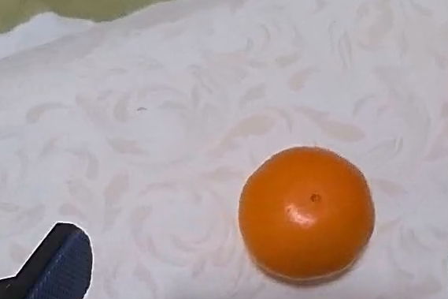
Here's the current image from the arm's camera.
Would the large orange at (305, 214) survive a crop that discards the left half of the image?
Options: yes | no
yes

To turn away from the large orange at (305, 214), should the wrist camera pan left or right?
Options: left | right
left

